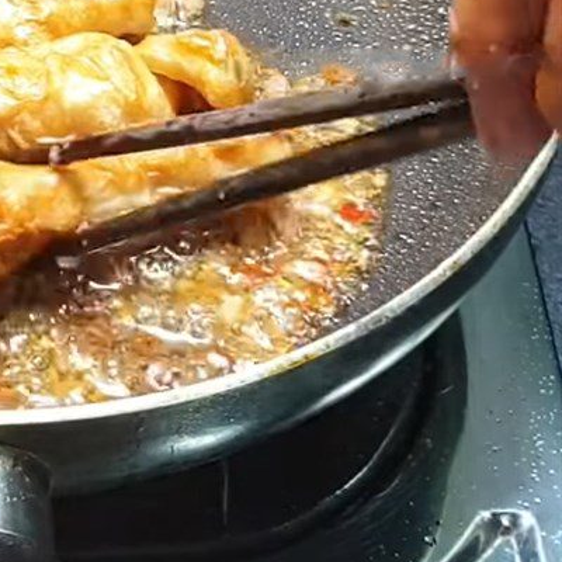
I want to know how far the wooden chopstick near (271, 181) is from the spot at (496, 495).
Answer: Taking depth into account, the wooden chopstick near (271, 181) and the spot at (496, 495) are 87 mm apart.
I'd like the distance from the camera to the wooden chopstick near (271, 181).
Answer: From the lens, the wooden chopstick near (271, 181) is about 490 mm away.
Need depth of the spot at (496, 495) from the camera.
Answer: Along the camera's viewing axis, the spot at (496, 495) is 488 mm out.
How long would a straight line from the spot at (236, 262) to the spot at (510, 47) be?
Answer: Measured in 3D, the distance from the spot at (236, 262) to the spot at (510, 47) is 87 mm.
